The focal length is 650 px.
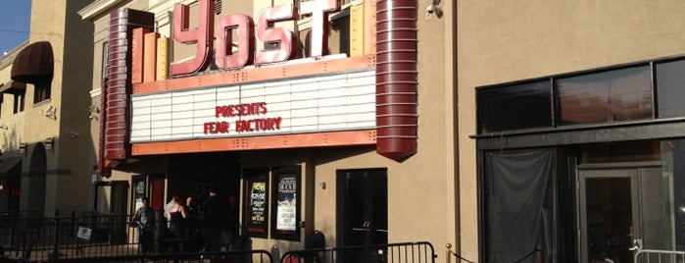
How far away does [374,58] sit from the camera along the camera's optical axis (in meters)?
12.2

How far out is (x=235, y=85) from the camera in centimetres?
1420

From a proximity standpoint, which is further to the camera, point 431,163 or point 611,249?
point 431,163

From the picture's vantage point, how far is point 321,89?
1281 cm

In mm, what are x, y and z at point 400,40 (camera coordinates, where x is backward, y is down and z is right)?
(-11867, -1651, 1053)

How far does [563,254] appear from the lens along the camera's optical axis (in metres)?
9.53

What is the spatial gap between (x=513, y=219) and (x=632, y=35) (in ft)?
10.6

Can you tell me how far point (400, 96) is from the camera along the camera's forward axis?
11758 mm

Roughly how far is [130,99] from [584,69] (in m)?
11.5

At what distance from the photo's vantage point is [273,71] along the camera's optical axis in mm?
13570

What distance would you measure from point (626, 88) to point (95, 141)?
18760mm

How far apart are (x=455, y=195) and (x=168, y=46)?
8811 millimetres

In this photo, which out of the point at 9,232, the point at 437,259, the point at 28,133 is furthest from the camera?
the point at 28,133

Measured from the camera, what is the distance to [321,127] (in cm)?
1275

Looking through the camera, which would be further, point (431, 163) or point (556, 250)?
point (431, 163)

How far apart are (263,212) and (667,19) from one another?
946 centimetres

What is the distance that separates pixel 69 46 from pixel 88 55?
0.82 meters

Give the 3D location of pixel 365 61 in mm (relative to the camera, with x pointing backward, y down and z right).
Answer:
(-12320, -1325, 426)

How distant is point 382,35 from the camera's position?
12.0 meters

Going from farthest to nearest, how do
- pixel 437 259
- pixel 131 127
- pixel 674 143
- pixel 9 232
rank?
pixel 9 232, pixel 131 127, pixel 437 259, pixel 674 143

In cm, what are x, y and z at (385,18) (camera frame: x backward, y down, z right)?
(-1197, -208, 79)

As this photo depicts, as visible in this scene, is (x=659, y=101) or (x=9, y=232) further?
(x=9, y=232)

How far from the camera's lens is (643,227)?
345 inches
